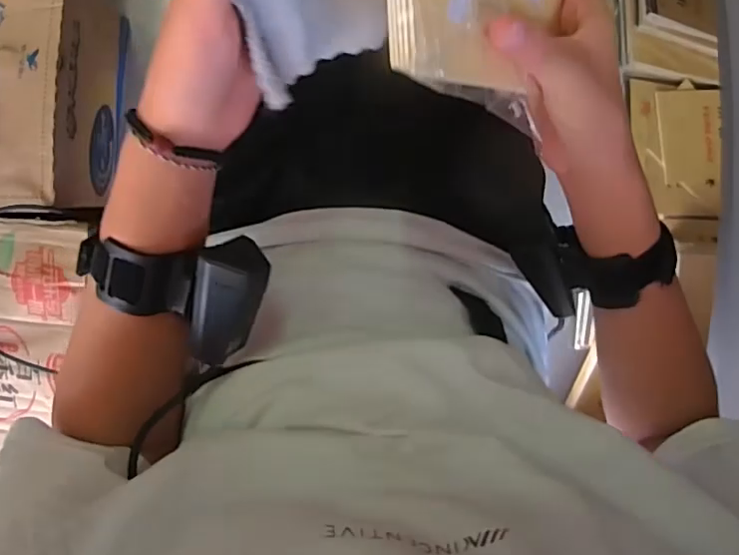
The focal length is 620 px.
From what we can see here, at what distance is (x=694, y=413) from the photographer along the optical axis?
376 millimetres

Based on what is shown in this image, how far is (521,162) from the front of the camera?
14.84 inches

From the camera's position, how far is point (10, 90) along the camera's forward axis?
0.507 m

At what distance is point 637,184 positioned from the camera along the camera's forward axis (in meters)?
0.308

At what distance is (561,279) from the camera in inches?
15.26

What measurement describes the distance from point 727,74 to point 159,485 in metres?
0.533

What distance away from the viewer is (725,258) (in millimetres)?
475

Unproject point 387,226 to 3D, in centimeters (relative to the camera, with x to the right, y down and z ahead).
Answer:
(1.2, -3.4, 41.1)

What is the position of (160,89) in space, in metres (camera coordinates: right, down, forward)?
(-0.092, -0.080, 0.248)

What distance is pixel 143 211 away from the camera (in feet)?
0.942

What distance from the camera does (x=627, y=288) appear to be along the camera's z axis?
0.344m

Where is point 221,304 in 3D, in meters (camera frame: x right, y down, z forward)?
(-0.075, 0.015, 0.307)

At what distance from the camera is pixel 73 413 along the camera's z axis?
1.089 ft
